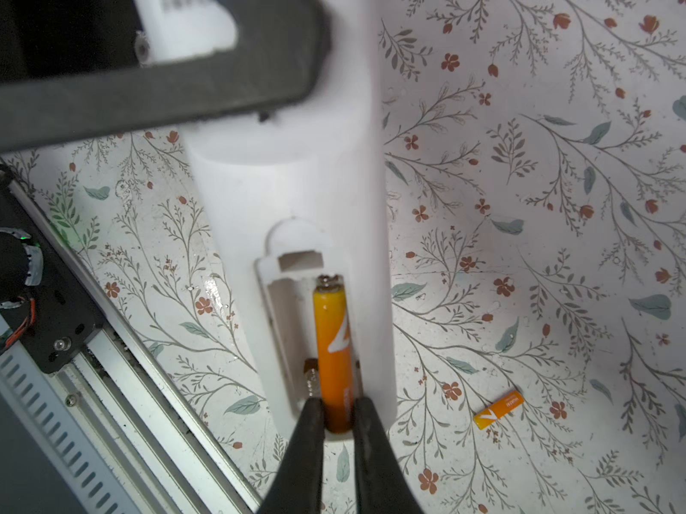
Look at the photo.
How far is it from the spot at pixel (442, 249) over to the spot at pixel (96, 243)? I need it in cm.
About 33.0 cm.
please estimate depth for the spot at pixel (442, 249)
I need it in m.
0.258 m, roughly.
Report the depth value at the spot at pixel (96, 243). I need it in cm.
27.8 cm, roughly.
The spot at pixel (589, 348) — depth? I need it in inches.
Around 9.7 in.
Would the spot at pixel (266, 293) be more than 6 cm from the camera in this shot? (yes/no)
Yes
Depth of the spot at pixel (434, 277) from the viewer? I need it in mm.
About 257 mm.
